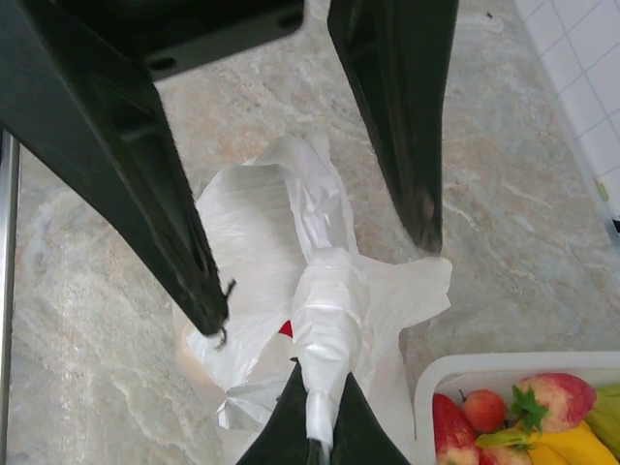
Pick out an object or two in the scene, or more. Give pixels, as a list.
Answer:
- twisted handle strand (325,291)

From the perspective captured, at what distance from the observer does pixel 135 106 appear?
0.094m

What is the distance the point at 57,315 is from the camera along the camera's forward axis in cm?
35.7

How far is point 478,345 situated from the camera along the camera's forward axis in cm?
42.2

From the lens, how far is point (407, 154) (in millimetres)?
85

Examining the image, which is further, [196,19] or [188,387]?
[188,387]

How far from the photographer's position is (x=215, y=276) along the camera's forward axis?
101 mm

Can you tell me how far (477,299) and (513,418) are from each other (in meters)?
0.134

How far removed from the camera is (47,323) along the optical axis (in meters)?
0.353

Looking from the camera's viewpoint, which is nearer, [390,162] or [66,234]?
[390,162]

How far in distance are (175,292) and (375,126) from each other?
67 mm

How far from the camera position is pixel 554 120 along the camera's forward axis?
0.558 m

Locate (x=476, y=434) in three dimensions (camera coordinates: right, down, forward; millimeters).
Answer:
(150, 186, 346)

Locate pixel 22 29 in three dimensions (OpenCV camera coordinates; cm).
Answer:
(-4.5, -3.1, 5.8)

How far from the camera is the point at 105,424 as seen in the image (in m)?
0.335

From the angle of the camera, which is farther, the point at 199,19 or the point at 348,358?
the point at 199,19

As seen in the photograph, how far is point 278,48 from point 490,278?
403mm

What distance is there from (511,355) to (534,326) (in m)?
0.161
